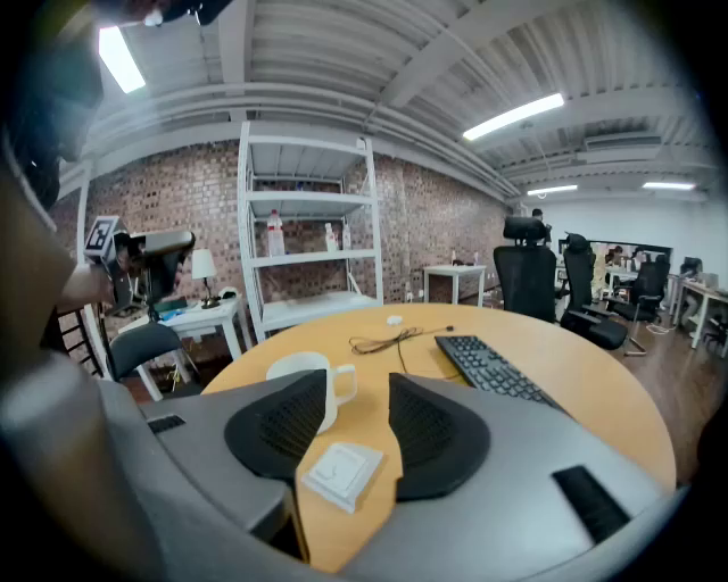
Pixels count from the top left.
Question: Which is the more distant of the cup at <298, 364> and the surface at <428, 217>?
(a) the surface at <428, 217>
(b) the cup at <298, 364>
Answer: (a) the surface at <428, 217>

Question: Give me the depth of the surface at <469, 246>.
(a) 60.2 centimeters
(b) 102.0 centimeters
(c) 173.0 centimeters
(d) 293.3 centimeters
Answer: (d) 293.3 centimeters

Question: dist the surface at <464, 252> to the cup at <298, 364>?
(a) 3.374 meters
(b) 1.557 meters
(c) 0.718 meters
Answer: (a) 3.374 meters

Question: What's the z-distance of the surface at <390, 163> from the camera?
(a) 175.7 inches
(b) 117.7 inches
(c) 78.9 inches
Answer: (c) 78.9 inches

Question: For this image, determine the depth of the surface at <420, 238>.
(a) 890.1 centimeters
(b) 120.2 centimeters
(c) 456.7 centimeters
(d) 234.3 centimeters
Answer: (d) 234.3 centimeters

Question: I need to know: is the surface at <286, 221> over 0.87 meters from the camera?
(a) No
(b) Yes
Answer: (b) Yes

